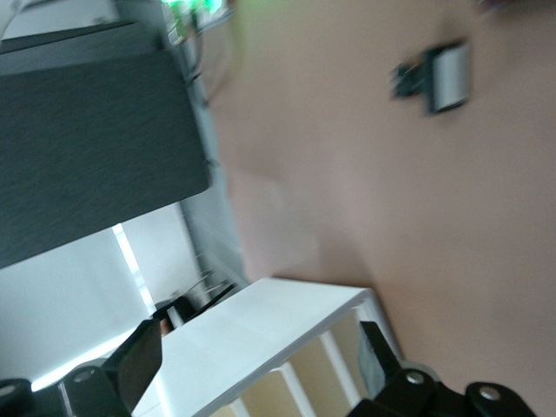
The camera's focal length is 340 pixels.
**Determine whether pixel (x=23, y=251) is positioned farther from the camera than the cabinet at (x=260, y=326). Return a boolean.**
true

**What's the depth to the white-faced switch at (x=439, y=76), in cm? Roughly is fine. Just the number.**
25

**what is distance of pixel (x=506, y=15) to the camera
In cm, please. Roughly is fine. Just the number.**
23

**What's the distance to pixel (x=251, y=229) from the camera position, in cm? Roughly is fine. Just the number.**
76

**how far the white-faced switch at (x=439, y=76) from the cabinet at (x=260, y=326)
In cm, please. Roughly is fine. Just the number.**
39

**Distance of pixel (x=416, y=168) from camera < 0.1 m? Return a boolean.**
false

